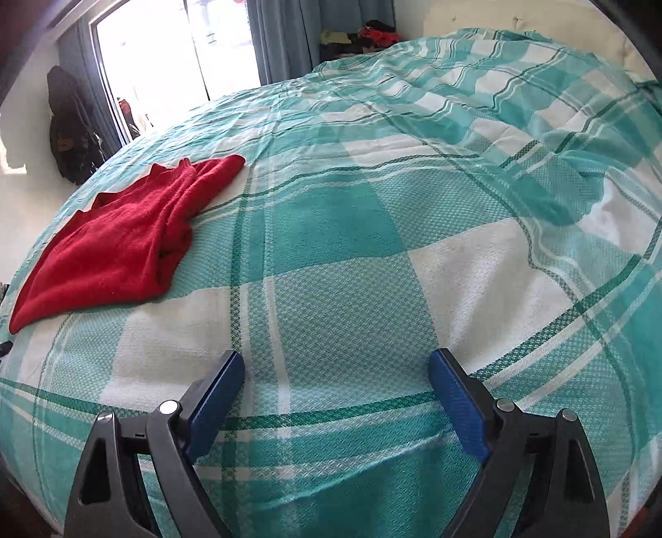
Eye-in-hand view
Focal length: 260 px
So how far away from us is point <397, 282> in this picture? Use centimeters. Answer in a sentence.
The z-distance from the camera to point <397, 282> is 10.7 centimeters.
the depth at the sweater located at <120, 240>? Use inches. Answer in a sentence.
The sweater located at <120, 240> is at a depth of 6.2 inches.
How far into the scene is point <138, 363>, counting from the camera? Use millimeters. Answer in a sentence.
Point <138, 363> lies at roughly 92 millimeters from the camera.
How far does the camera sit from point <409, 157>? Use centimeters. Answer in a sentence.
Relative to the camera, point <409, 157> sits at a depth of 19.1 centimeters.
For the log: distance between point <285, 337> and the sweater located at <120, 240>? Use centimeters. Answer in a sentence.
A straight line from point <285, 337> to the sweater located at <120, 240> would be 18.5 centimeters long.
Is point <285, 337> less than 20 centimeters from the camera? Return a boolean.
true
